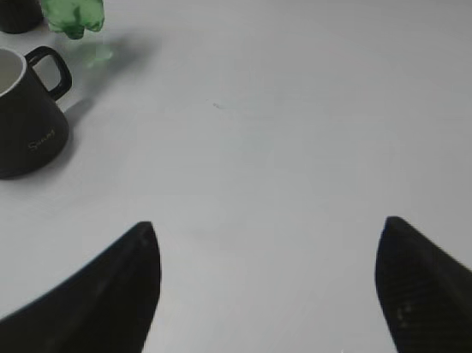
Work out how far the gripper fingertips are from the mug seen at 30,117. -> The mug seen at 30,117 is 13.1 in away.
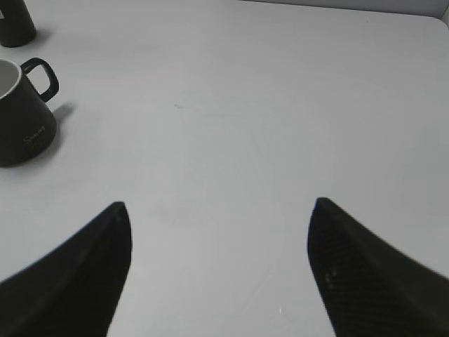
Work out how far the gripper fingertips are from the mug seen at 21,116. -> The mug seen at 21,116 is 12.9 in away.
